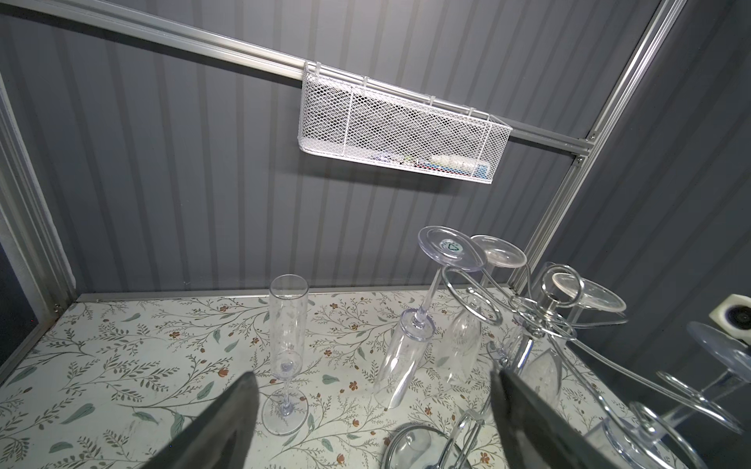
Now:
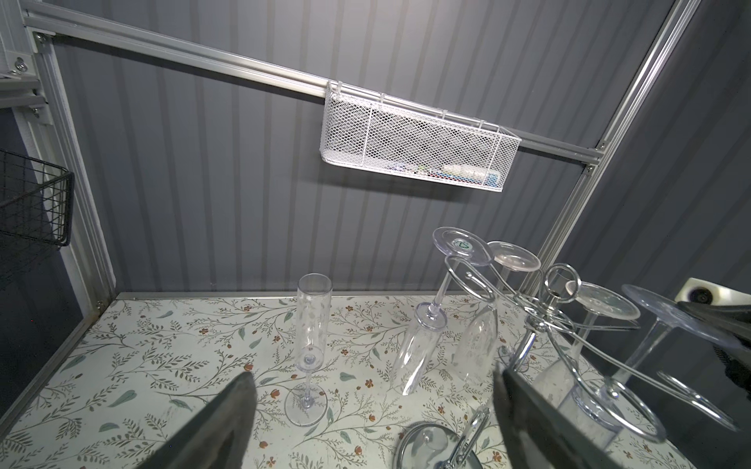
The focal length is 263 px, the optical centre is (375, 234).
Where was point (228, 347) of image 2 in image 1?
[201, 351]
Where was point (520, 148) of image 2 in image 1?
[510, 138]
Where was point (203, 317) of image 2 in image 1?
[174, 319]
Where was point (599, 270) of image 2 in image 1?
[587, 262]
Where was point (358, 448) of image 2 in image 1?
[340, 456]
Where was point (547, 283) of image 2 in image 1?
[545, 285]
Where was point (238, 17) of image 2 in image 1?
out of view
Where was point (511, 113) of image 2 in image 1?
[502, 101]
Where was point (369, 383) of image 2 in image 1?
[353, 386]
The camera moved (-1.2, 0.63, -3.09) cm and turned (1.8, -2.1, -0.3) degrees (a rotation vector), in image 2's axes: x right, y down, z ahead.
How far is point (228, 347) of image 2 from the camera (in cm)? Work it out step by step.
Same point in image 1: (201, 351)
Lens distortion: small, but non-square pixels can throw off triangulation
Depth ≈ 51.4 cm
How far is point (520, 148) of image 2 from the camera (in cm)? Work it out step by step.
Same point in image 1: (510, 138)
Lens distortion: small
Corrected for the turn = (510, 138) rotated by (-1.8, 2.1, 0.3) degrees = (521, 146)
Shift in y = 146 - 148 = -2 px, too small to triangulate
Depth ≈ 68.6 cm
